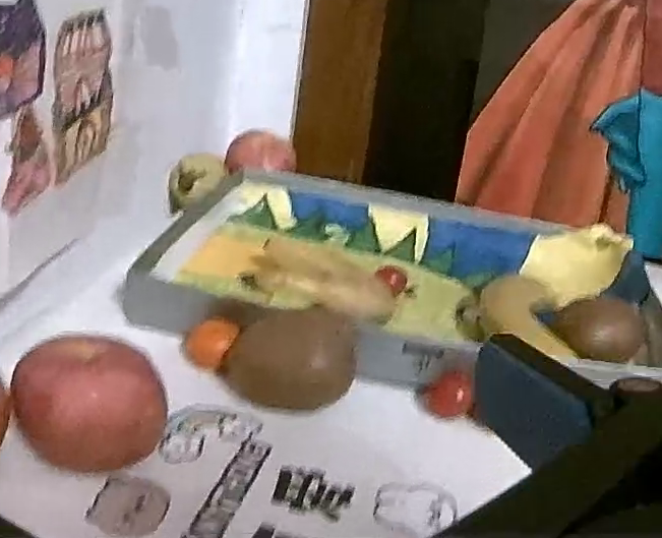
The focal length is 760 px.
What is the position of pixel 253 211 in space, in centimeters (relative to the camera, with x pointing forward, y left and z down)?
(64.9, 6.7, -5.0)

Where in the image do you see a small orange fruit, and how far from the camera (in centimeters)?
[213, 343], 41.4 centimeters

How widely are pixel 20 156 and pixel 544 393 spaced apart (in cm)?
33.0

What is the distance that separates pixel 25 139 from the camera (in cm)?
37.2

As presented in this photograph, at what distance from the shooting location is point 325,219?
654 millimetres

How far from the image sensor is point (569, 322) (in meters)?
0.451

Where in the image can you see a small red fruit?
(393, 279)

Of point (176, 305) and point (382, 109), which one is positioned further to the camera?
point (382, 109)

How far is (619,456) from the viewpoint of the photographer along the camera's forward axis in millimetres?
84

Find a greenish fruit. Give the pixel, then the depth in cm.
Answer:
(197, 180), 61.8 cm

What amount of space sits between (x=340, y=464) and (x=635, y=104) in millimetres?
697

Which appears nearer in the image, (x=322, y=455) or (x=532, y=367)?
(x=532, y=367)

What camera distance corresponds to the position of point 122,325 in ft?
1.475

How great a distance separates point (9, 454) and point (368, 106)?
0.507 meters

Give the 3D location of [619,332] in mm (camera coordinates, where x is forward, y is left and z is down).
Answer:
(431, -174, 42)

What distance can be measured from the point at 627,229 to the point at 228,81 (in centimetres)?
55.6

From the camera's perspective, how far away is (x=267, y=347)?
39.2 cm

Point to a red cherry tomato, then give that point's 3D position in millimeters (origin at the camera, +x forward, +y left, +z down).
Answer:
(448,394), at (413, -66, 70)

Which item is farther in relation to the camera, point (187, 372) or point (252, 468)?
point (187, 372)

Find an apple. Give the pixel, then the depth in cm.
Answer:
(260,152), 67.9 cm

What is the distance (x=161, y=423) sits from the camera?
327 mm

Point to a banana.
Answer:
(522, 313)

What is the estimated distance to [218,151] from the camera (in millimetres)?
726
